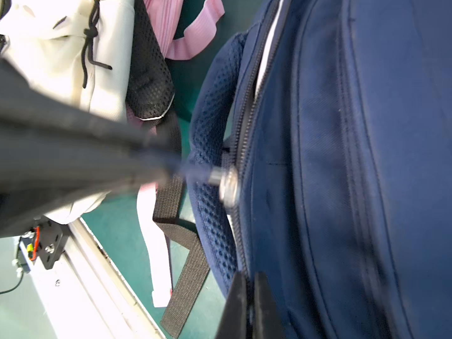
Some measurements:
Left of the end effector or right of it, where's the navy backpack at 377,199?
right
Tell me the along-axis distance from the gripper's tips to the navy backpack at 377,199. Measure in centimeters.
approximately 1.2 cm
